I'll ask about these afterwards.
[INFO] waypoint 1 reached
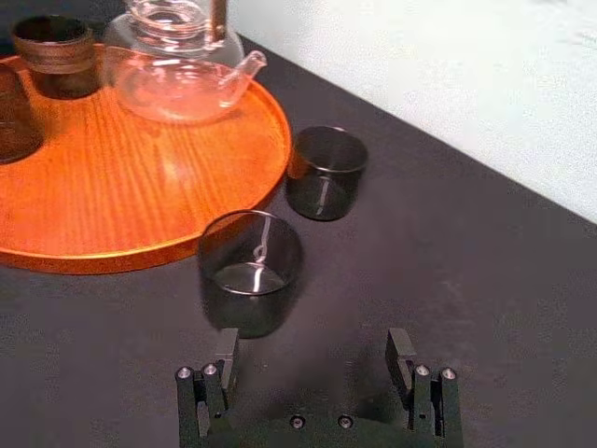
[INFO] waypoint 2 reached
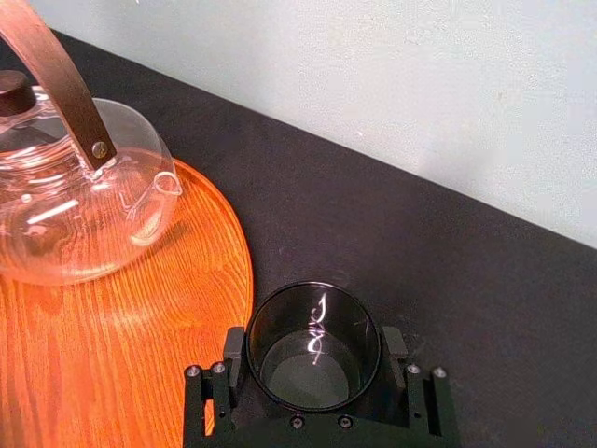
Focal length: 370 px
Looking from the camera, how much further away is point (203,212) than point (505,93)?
about 5.1 centimetres
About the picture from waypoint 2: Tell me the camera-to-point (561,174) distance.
about 26.2 centimetres
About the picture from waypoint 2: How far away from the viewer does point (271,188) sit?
about 32.4 centimetres
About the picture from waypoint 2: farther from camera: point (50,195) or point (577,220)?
point (577,220)
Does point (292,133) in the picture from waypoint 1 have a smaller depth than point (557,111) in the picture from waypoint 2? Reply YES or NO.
NO
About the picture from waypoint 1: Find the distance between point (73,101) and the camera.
about 38.5 centimetres
